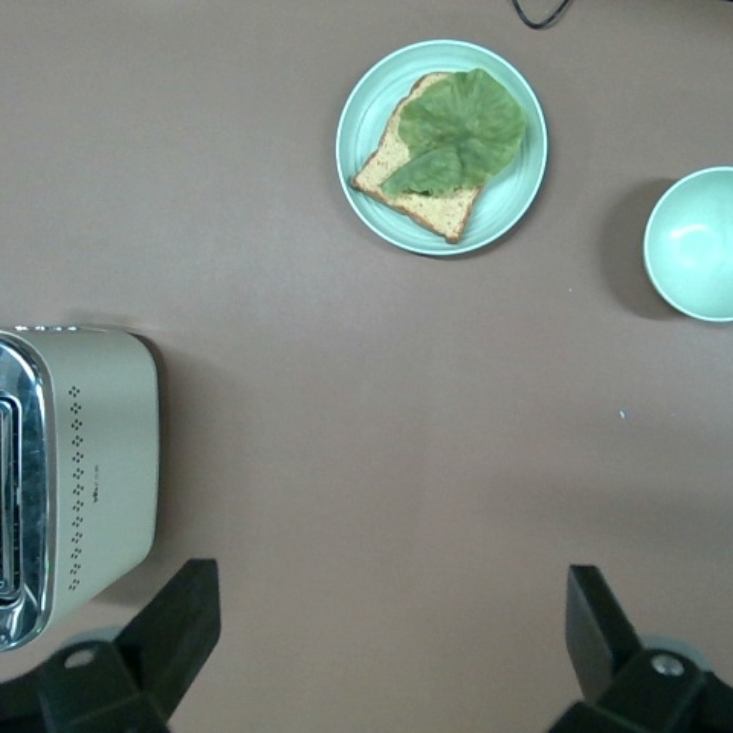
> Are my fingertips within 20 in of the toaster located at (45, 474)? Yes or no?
Yes
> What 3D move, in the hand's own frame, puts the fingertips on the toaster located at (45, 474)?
11.0 in to the left, 1.5 in down and 10.7 in forward
